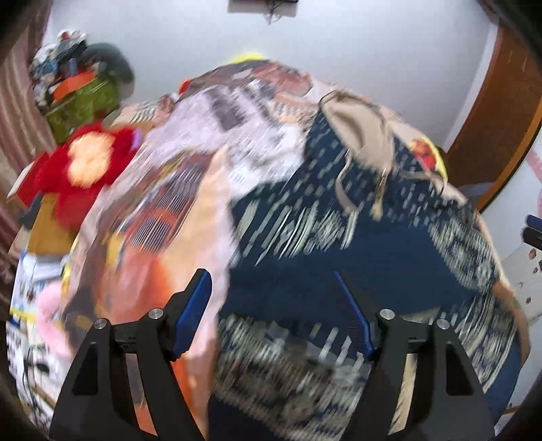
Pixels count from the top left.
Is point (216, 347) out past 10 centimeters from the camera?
yes
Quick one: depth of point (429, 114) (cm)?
around 139.1 centimeters
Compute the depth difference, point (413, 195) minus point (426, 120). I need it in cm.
around -114.2 centimeters
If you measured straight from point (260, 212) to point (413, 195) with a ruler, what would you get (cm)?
around 27.4 centimeters
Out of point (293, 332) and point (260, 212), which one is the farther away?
point (260, 212)
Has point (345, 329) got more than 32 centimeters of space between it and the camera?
no
